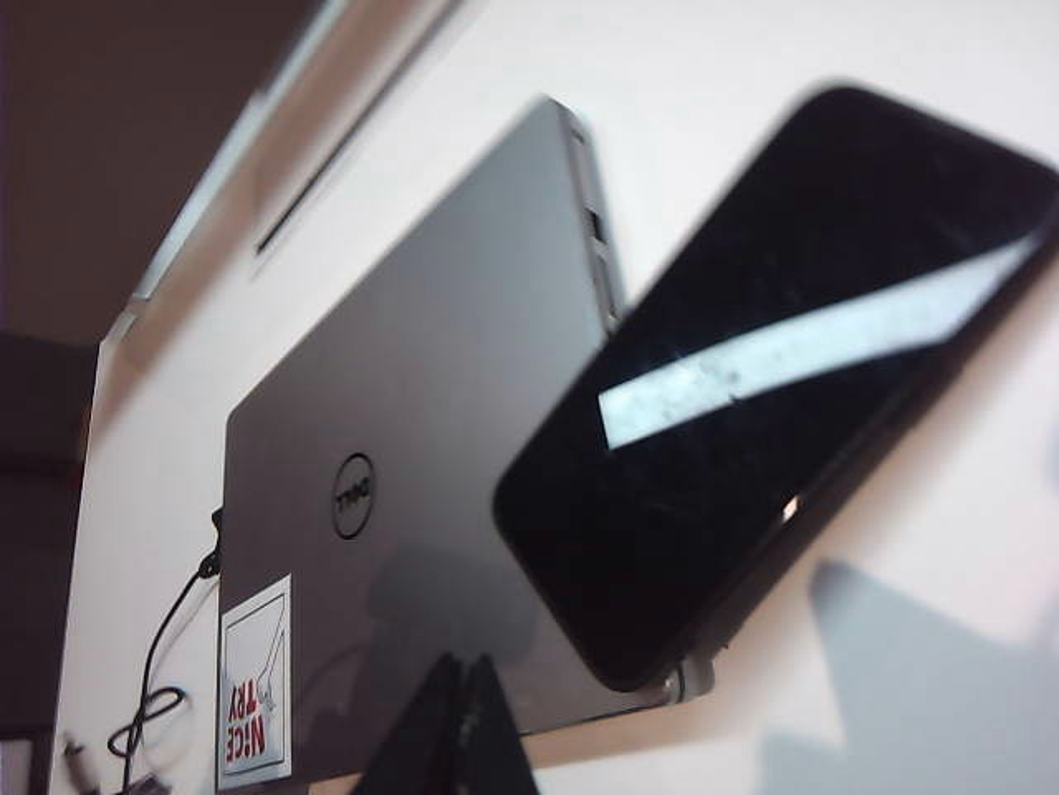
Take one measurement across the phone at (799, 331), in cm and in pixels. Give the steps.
Physical size ≈ 16.3 cm
Endpoints: (559, 622), (963, 133)
Size in pixels = √((963 - 559)² + (622 - 133)²) = 634 px
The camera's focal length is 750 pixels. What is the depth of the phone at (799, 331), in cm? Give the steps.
Depth = focal length × physical size / size in pixels = 750 × 16.3 / 634 = 19.3 cm
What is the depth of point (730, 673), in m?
0.209
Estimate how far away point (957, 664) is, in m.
0.167
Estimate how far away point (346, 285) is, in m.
0.455
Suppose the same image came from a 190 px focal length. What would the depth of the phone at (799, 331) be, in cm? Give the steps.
Depth = focal length × physical size / size in pixels = 190 × 16.3 / 634 = 4.9 cm
